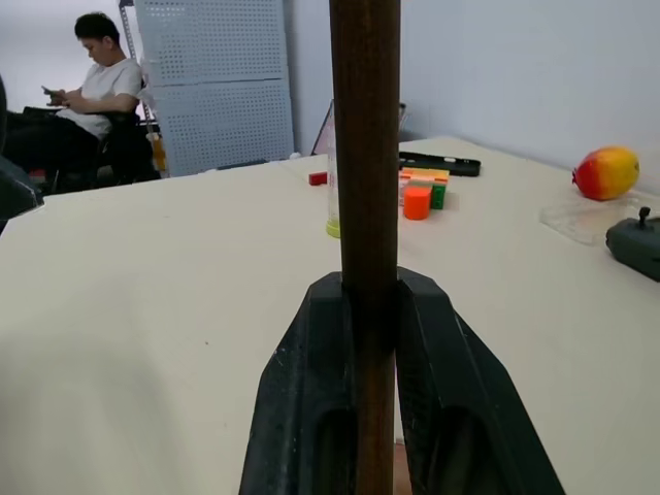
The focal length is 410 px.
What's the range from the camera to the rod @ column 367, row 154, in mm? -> 77 millimeters
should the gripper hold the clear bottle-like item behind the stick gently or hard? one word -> gently
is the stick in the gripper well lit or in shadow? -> mostly dark, in shadow
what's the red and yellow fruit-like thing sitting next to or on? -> a clear plastic container
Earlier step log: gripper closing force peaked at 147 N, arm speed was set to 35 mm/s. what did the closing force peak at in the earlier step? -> The closing force peaked at 147 N.
